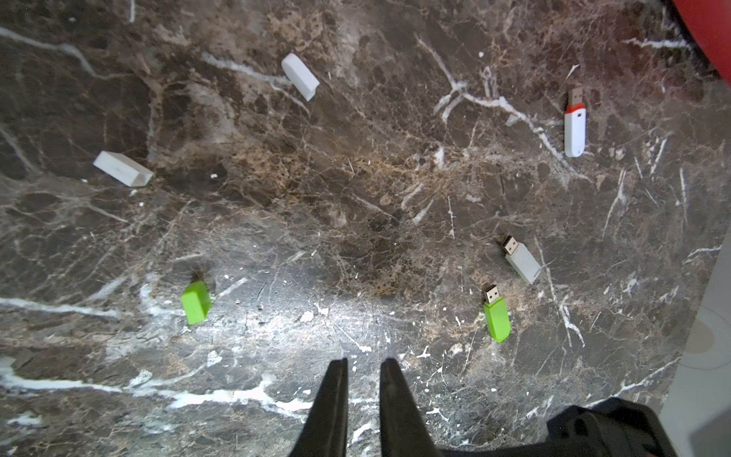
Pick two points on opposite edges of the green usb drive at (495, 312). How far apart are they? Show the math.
True size ≈ 5.5 cm
Endpoints: (490, 286), (502, 341)
Size in pixels = √((502 − 490)² + (341 − 286)²) = 56 px
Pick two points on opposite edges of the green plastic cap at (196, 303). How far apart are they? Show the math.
True size ≈ 2.0 cm
Endpoints: (190, 283), (202, 320)
Size in pixels = √((202 − 190)² + (320 − 283)²) = 39 px
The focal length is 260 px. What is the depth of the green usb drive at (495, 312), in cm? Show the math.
Distance = focal length × true size / size in pixels = 260 × 5.5 / 56 = 25.5 cm
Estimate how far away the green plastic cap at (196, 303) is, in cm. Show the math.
Distance = focal length × true size / size in pixels = 260 × 2.0 / 39 = 13.3 cm
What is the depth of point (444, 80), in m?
0.186
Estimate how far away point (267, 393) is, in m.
0.183
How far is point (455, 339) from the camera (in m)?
0.235
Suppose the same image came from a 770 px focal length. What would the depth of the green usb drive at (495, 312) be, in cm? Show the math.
Distance = focal length × true size / size in pixels = 770 × 5.5 / 56 = 75.6 cm
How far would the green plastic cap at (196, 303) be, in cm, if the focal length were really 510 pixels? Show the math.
Distance = focal length × true size / size in pixels = 510 × 2.0 / 39 = 26.2 cm
